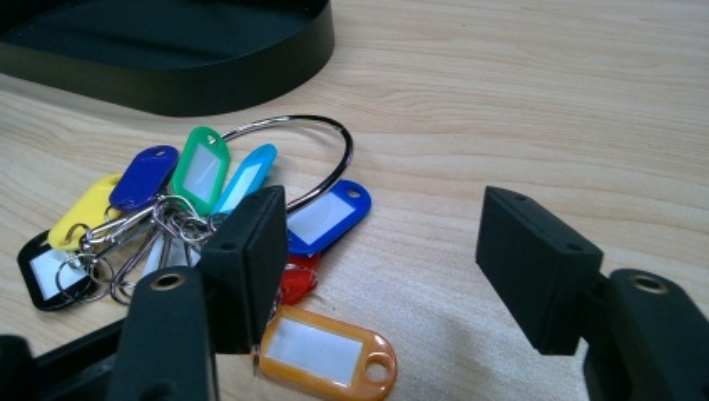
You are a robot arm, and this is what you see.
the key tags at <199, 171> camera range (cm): 15.8
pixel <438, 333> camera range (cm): 11.6
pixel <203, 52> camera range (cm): 25.4
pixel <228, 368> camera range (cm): 11.4
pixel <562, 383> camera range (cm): 10.5
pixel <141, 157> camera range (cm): 17.8
